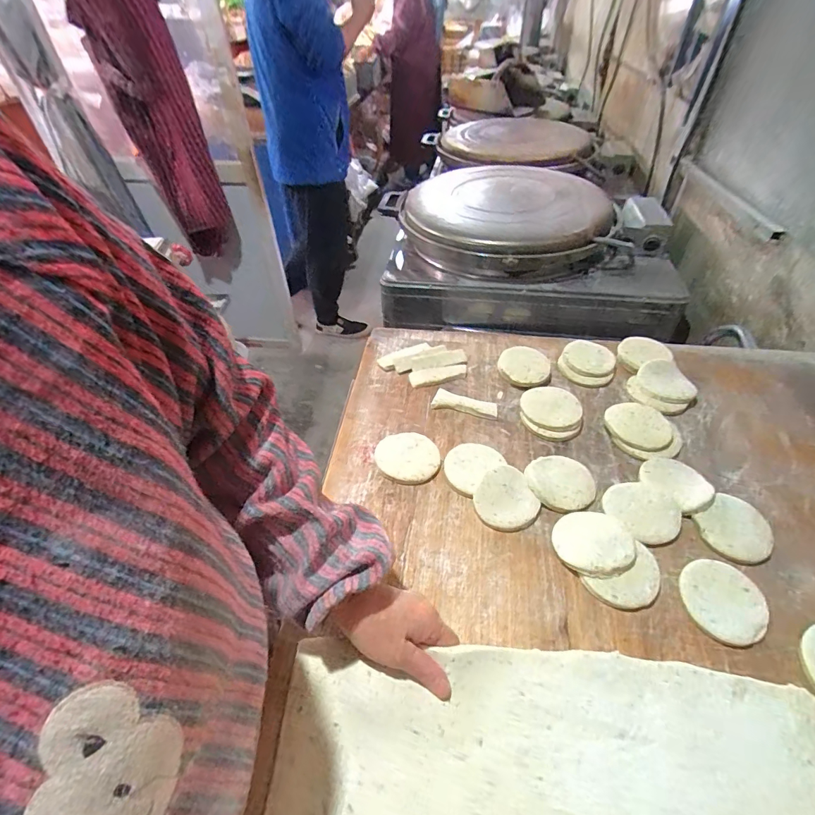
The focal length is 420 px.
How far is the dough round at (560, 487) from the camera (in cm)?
50.1
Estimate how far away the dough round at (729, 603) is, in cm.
40.8
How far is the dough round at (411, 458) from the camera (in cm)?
53.2
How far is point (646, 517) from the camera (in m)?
0.466
